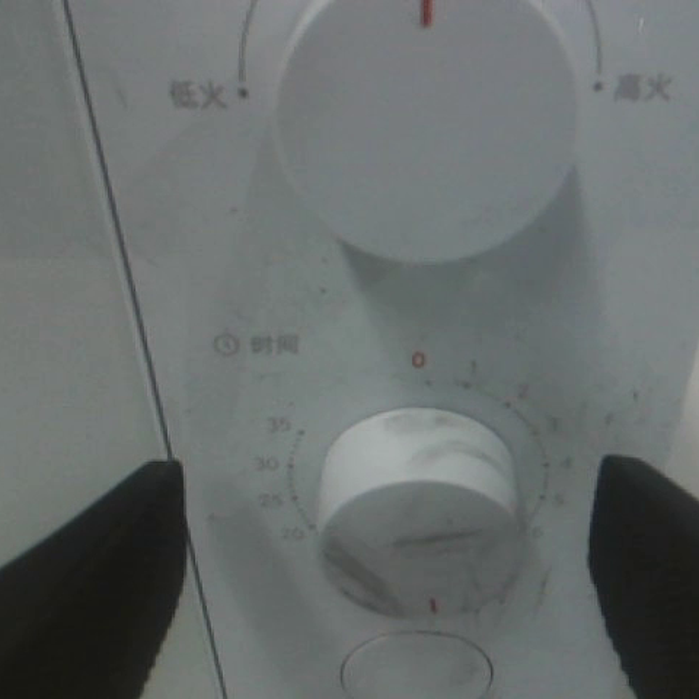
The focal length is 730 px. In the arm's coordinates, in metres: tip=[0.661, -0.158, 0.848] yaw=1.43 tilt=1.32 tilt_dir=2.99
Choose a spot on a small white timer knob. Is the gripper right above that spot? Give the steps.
Small white timer knob: at (418, 503)
Where the gripper would land: (389, 510)
Error right in the picture ~ 0.004 m
Error up in the picture ~ 0.000 m
Picture right, in the arm's axes = (cos(yaw), sin(yaw)) = (cos(1.43), sin(1.43)) = (0.140, 0.990)
Picture up, in the arm's axes = (-sin(yaw), cos(yaw)) = (-0.990, 0.140)
Move = error right * picture right + error up * picture up = 0.004 * (0.140, 0.990) + 0.000 * (-0.990, 0.140) = (0.001, 0.004) m
New position = tip + move = (0.661, -0.158) + (0.001, 0.004) = (0.662, -0.154) m
Distance to move = sqrt(0.001**2 + 0.004**2) = 0.004 m
Lined up (within 0.02 m)? 0.004 < 0.02, so yes
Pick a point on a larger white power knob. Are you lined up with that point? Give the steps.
Larger white power knob: at (425, 123)
Where the gripper would land: (389, 510)
Error right in the picture ~ 0.002 m
Error up in the picture ~ 0.003 m
Picture right, in the arm's axes = (cos(yaw), sin(yaw)) = (cos(1.43), sin(1.43)) = (0.140, 0.990)
Picture up, in the arm's axes = (-sin(yaw), cos(yaw)) = (-0.990, 0.140)
Move = error right * picture right + error up * picture up = 0.002 * (0.140, 0.990) + 0.003 * (-0.990, 0.140) = (-0.003, 0.002) m
New position = tip + move = (0.661, -0.158) + (-0.003, 0.002) = (0.658, -0.156) m
Distance to move = sqrt((-0.003)**2 + 0.002**2) = 0.004 m
Lined up (within 0.02 m)? 0.004 < 0.02, so yes
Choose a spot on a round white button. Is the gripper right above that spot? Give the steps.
Round white button: at (417, 672)
Where the gripper would land: (389, 510)
Error right in the picture ~ 0.009 m
Error up in the picture ~ 0.012 m (measured in the arm's xy plane; from this camera angle, the point appears below the landing spot)
Picture right, in the arm's axes = (cos(yaw), sin(yaw)) = (cos(1.43), sin(1.43)) = (0.140, 0.990)
Picture up, in the arm's axes = (-sin(yaw), cos(yaw)) = (-0.990, 0.140)
Move = error right * picture right + error up * picture up = 0.009 * (0.140, 0.990) + 0.012 * (-0.990, 0.140) = (-0.011, 0.011) m
New position = tip + move = (0.661, -0.158) + (-0.011, 0.011) = (0.650, -0.147) m
Distance to move = sqrt((-0.011)**2 + 0.011**2) = 0.016 m
Lined up (within 0.02 m)? 0.016 < 0.02, so yes
